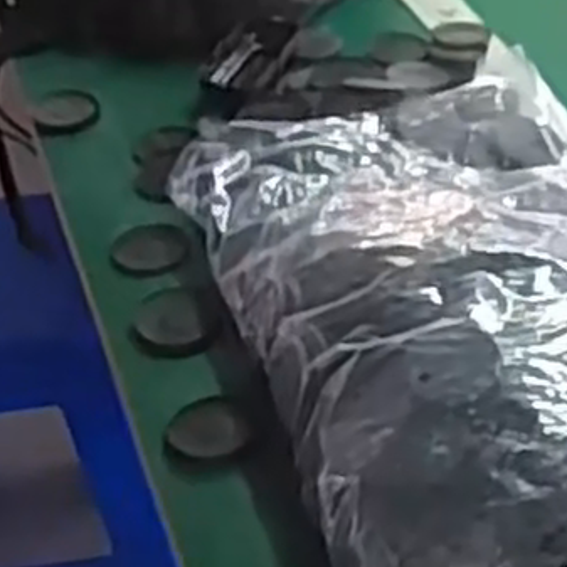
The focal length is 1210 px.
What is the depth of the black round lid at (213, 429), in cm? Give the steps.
Edges: (164, 431), (252, 431)
Actual span: about 5.1 cm
Apparent span = 252 - 164 = 88 px
Distance = focal length * actual span / apparent span = 1210 * 5.1 / 88 = 70.1 cm
